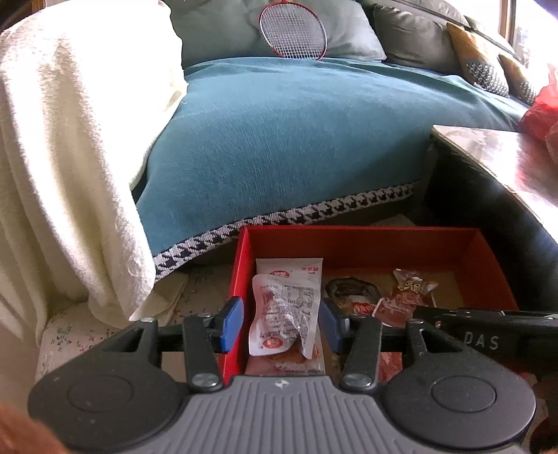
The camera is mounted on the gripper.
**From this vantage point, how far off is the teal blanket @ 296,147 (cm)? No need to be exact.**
Measured from the camera, the teal blanket @ 296,147 is 24 cm away.

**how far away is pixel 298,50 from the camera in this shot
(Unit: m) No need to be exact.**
From the viewpoint of this photo, pixel 298,50 is 0.58 m away.

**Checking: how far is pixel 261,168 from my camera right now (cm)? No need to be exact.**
Relative to the camera, pixel 261,168 sits at a depth of 24 cm.

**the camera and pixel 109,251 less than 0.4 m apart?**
Yes

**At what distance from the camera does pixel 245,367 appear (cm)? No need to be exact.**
In camera coordinates, pixel 245,367 has a depth of 21 cm.

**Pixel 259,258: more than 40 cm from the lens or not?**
No

